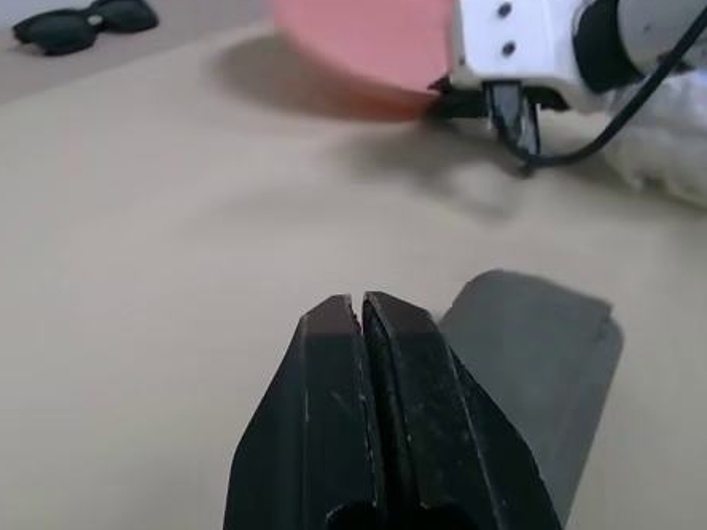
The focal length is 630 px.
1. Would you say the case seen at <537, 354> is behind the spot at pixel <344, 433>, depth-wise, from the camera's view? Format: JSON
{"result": true}
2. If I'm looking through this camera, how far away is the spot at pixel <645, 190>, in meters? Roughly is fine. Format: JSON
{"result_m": 0.34}
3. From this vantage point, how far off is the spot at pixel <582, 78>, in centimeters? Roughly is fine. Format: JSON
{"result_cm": 33}
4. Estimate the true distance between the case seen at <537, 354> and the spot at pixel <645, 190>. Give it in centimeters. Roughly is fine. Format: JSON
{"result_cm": 18}
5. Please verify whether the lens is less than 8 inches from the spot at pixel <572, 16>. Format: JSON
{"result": false}
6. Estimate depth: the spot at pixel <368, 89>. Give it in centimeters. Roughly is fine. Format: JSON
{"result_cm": 39}
